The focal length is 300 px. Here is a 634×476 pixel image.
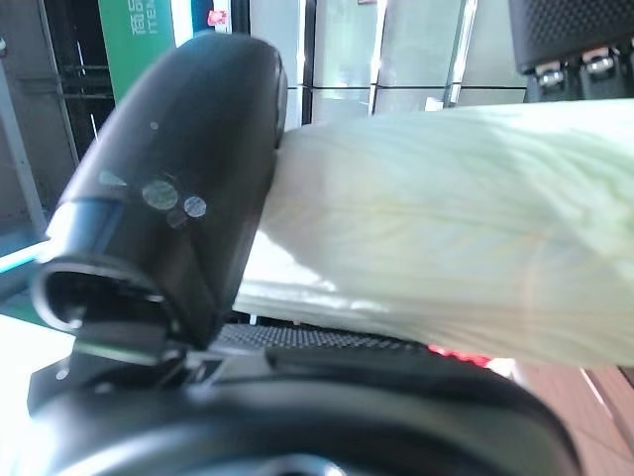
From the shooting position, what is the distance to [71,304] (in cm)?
5.8
